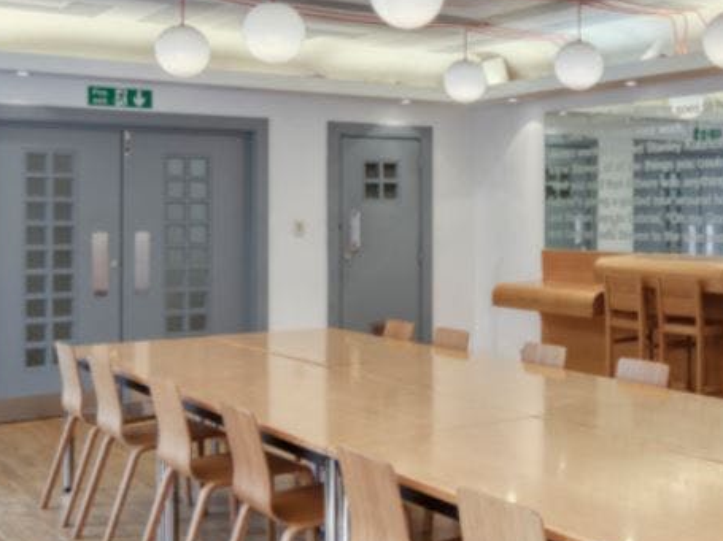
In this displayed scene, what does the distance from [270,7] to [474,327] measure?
520 centimetres

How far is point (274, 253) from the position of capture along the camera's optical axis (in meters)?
8.33

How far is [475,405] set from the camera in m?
3.46

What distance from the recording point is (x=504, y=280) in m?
8.83

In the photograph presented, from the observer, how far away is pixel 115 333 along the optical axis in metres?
7.99

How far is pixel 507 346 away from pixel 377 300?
110cm

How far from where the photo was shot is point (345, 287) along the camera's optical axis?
868 cm

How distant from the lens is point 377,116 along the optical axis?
872 centimetres

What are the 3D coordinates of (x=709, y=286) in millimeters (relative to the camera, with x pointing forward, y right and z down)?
(5953, 1948, 89)

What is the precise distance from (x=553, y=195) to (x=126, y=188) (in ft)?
9.99

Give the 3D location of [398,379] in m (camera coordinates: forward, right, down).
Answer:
(4.06, 0.15, 0.40)

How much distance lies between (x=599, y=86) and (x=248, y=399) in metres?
4.56

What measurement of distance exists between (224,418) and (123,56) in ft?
16.5

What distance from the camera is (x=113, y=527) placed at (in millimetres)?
4488

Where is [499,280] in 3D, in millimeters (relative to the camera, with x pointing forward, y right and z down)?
(8888, 1141, 80)

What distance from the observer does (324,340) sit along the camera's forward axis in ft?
18.1

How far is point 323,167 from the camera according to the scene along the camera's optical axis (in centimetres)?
854
